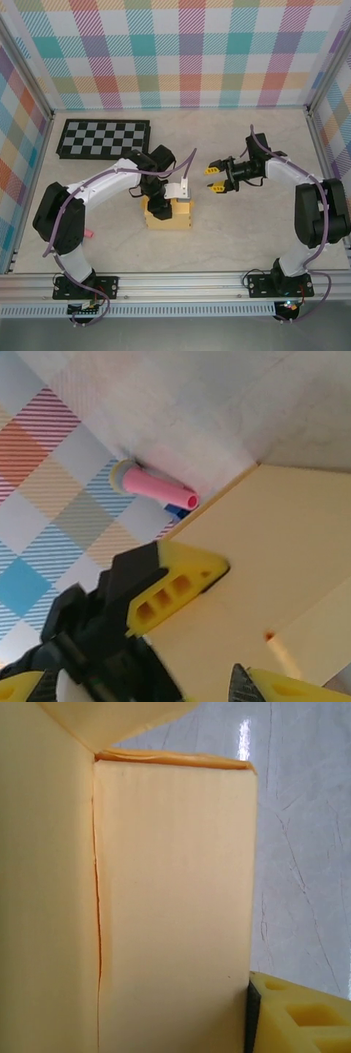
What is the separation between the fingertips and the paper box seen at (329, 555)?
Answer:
Something like 5.2 in.
